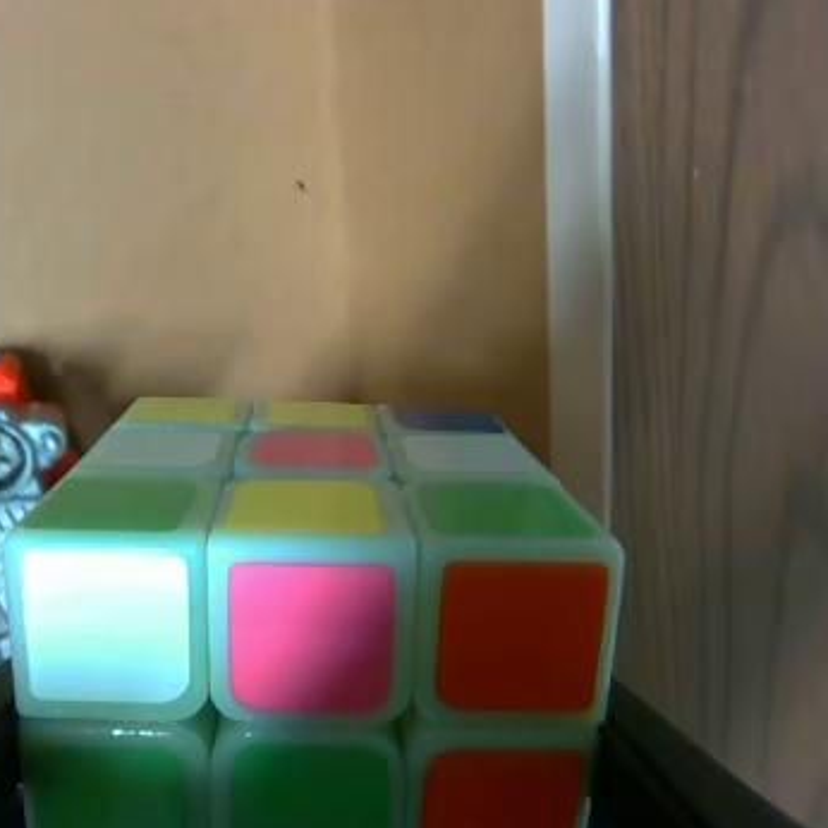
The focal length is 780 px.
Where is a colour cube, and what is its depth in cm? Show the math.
Pixel: (116, 774)
Edge pixels: (25, 783), (207, 783)
Span in the image = 207 - 25 = 182 px
Real span ≈ 1.8 cm
Distance from the camera = focal length × real span / span in the image = 780 × 1.8 / 182 = 7.7 cm
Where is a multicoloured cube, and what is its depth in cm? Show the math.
Pixel: (307, 783)
Edge pixels: (211, 787), (403, 787)
Span in the image = 403 - 211 = 192 px
Real span ≈ 1.8 cm
Distance from the camera = focal length × real span / span in the image = 780 × 1.8 / 192 = 7.3 cm
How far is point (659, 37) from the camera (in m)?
0.229
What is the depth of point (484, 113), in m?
0.142
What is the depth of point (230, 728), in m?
0.073
